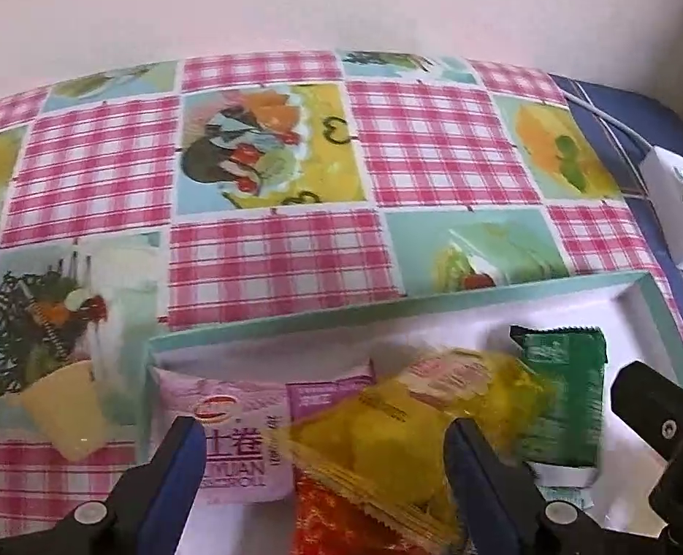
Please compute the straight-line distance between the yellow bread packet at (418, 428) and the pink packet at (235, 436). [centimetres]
Around 6.8 centimetres
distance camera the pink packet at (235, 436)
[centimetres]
Around 15.5 centimetres
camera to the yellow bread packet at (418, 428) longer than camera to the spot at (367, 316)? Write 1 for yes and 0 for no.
0
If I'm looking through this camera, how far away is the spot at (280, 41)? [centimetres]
Around 33.2 centimetres
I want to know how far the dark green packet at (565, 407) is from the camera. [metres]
Around 0.175 metres
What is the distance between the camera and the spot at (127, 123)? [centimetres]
Around 28.3 centimetres
